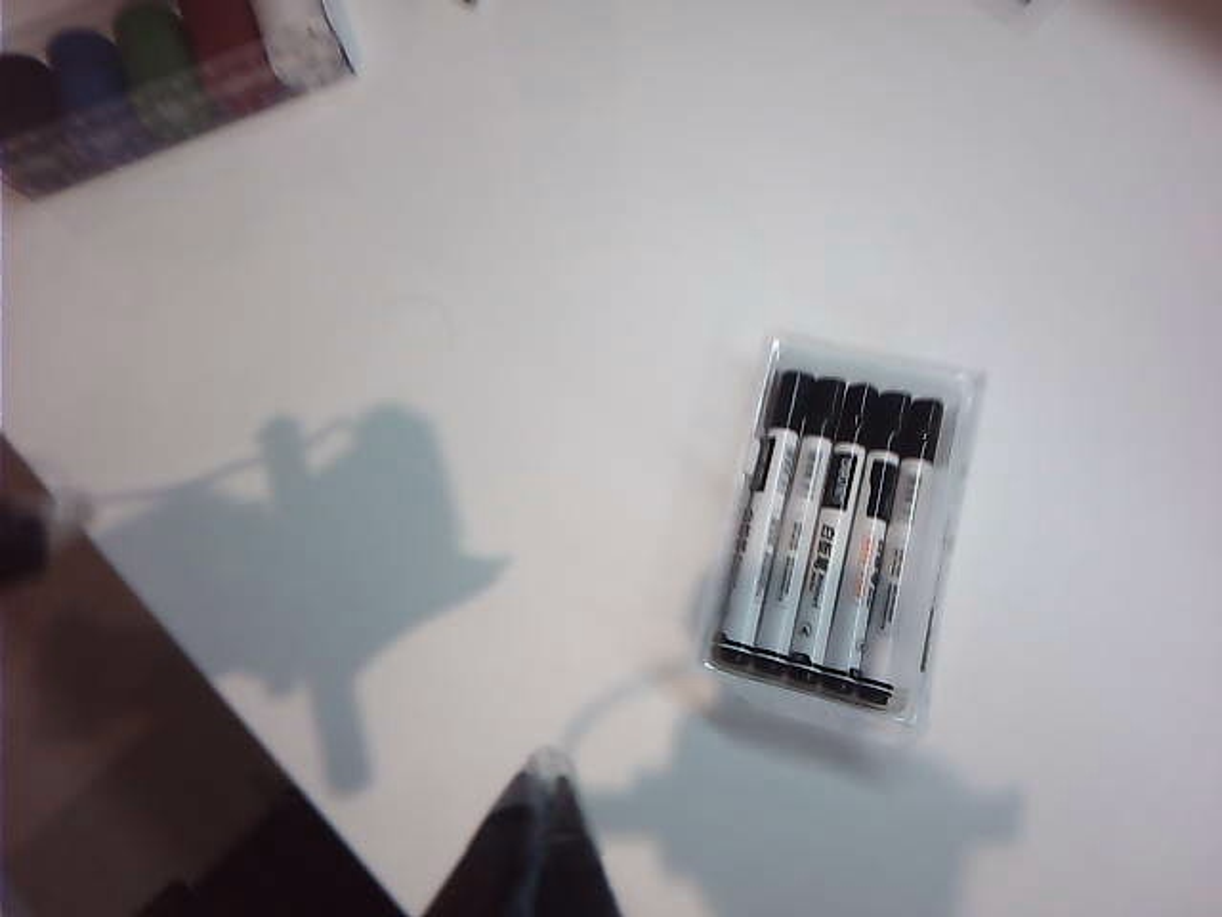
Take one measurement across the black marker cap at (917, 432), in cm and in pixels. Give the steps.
True size ≈ 2.7 cm
Edge pixels: (913, 457), (923, 401)
Size in pixels = √((923 - 913)² + (457 - 401)²) = 57 px
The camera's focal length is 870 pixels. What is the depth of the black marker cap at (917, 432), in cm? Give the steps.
Distance from the camera = focal length · true size / size in pixels = 870 · 2.7 / 57 = 41.2 cm
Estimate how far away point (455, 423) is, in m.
0.447
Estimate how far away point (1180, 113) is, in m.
0.450
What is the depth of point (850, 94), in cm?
47.3
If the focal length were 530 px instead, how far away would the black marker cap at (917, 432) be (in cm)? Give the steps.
Distance from the camera = focal length · true size / size in pixels = 530 · 2.7 / 57 = 25.1 cm
